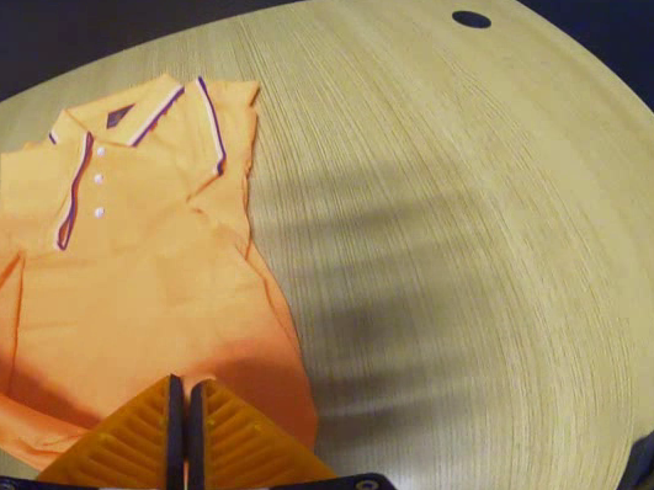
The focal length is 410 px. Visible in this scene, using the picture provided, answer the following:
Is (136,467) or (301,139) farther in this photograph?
(301,139)

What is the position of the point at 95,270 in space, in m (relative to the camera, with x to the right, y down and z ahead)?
(-0.171, 0.024, 0.260)

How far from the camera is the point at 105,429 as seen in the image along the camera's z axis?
9.5 cm

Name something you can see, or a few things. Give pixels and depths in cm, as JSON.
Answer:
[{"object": "orange polo shirt", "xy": [127, 285], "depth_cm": 25.3}, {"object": "table", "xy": [496, 259], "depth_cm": 25.7}]

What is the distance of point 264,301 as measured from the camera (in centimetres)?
24.7

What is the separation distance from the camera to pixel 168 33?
475mm

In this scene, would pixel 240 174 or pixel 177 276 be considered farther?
pixel 240 174

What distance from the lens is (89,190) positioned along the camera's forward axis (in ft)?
1.023

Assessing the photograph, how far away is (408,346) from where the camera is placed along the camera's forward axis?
23.1 centimetres

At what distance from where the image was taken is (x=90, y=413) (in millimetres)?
201

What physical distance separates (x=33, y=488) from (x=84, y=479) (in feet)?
0.058

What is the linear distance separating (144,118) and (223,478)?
392mm

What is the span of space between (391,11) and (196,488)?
1.878 ft

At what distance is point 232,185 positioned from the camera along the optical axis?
0.298 m

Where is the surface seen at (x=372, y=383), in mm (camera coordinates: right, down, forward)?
(32, 90, 220)

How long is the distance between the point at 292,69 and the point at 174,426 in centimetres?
40.1

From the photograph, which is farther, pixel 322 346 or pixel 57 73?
pixel 57 73

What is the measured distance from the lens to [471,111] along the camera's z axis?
332 millimetres
